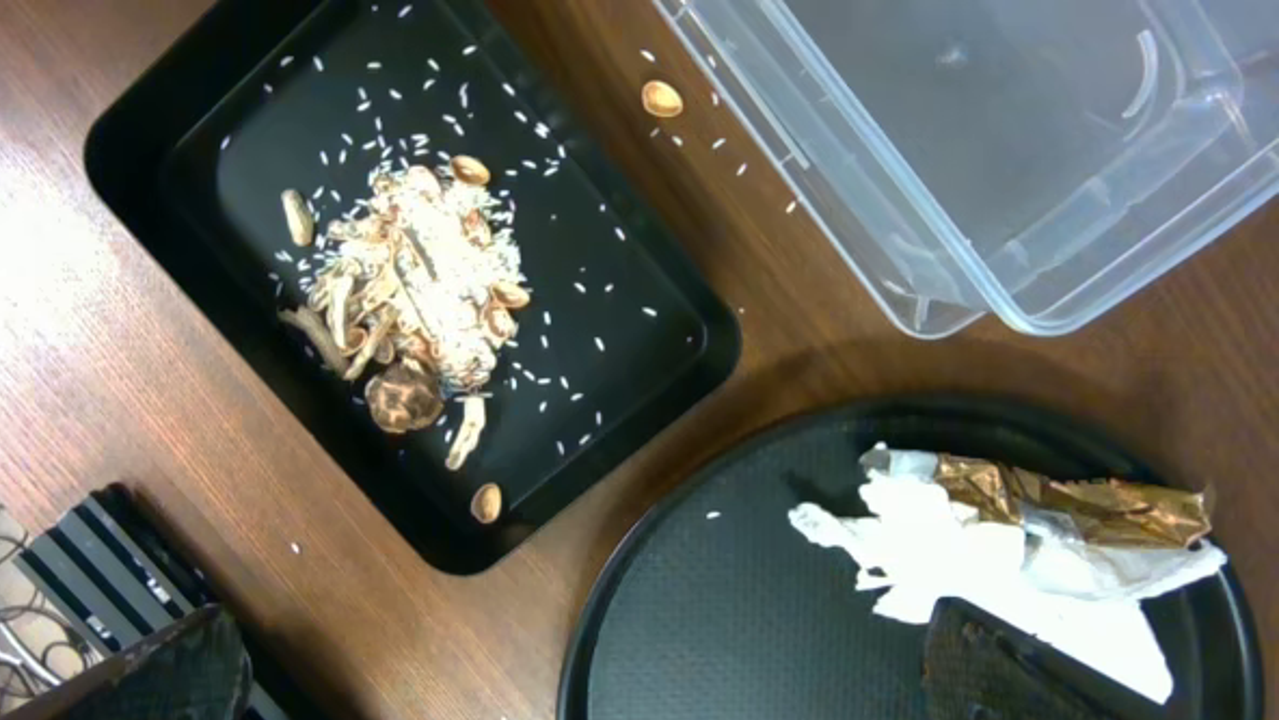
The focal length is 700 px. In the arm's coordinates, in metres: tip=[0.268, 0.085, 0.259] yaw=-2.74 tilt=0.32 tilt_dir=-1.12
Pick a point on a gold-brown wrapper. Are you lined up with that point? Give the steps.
Gold-brown wrapper: at (1128, 515)
Spot straight below the gripper: (592, 387)
Offset right in the picture: about 0.255 m
Offset up in the picture: about -0.053 m
Picture right, in the arm's axes = (cos(yaw), sin(yaw)) = (cos(-2.74), sin(-2.74)) = (-0.920, -0.391)
Picture up, in the arm's axes = (-sin(yaw), cos(yaw)) = (0.391, -0.920)
Move = offset right * picture right + offset up * picture up = 0.255 * (-0.920, -0.391) + (-0.053) * (0.391, -0.920) = (-0.255, -0.051) m
Goal = tip + move = (0.268, 0.085) + (-0.255, -0.051) = (0.013, 0.034) m
Distance to move = sqrt((-0.255)^2 + (-0.051)^2) = 0.260 m
Lined up (within 0.02 m)? 0.260 >= 0.02, so no
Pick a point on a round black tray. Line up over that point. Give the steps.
Round black tray: at (739, 671)
Spot straight below the gripper: (592, 387)
Offset right in the picture: about 0.082 m
Offset up in the picture: about -0.154 m
Picture right, in the arm's axes = (cos(yaw), sin(yaw)) = (cos(-2.74), sin(-2.74)) = (-0.920, -0.391)
Picture up, in the arm's axes = (-sin(yaw), cos(yaw)) = (0.391, -0.920)
Move = offset right * picture right + offset up * picture up = 0.082 * (-0.920, -0.391) + (-0.154) * (0.391, -0.920) = (-0.136, 0.110) m
Goal = tip + move = (0.268, 0.085) + (-0.136, 0.110) = (0.132, 0.195) m
Distance to move = sqrt((-0.136)^2 + 0.110^2) = 0.175 m
Already lined up (within 0.02 m)? 0.175 >= 0.02, so no
